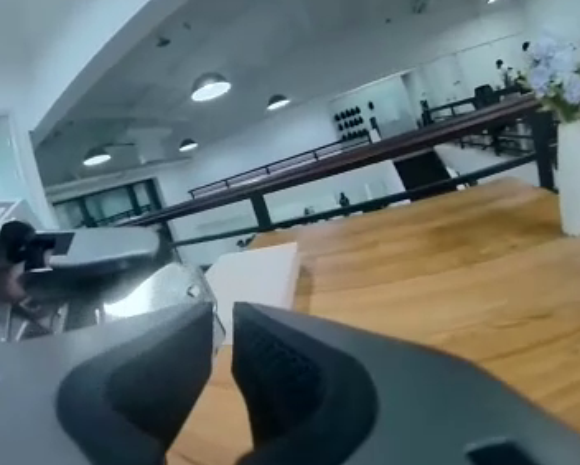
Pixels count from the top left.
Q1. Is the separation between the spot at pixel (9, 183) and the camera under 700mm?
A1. nope

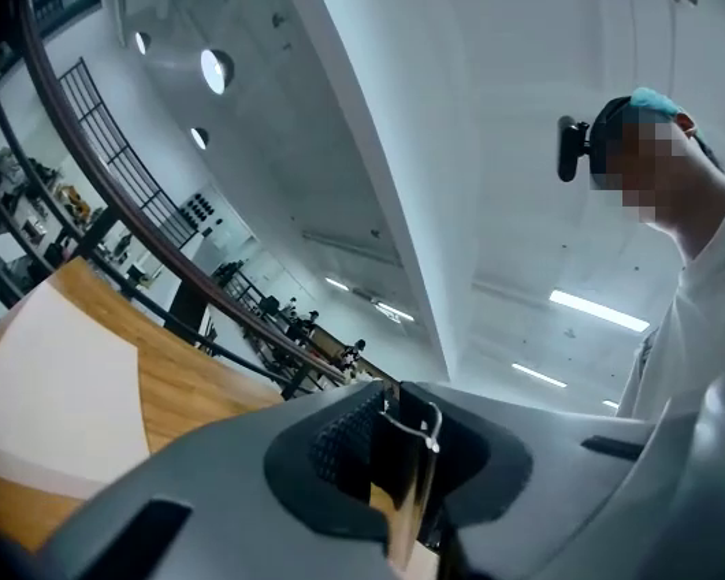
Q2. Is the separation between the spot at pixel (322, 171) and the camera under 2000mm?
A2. nope

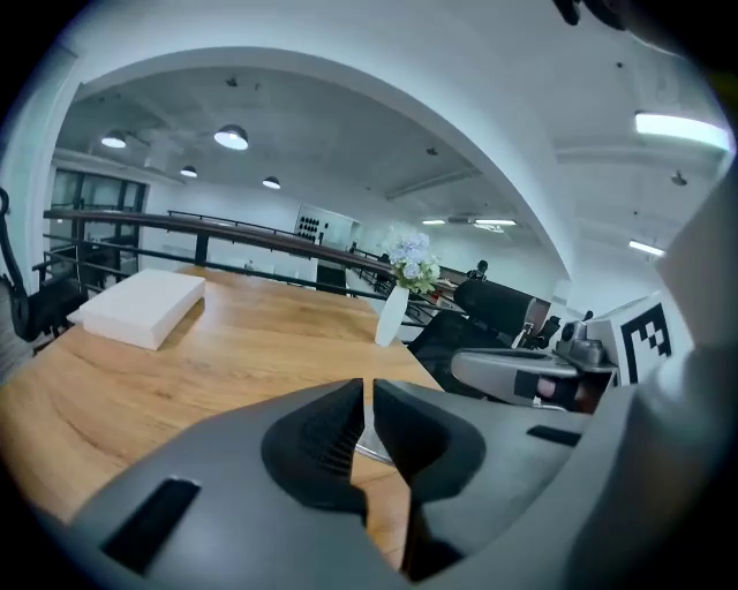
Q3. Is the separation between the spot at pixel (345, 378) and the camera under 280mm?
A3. nope

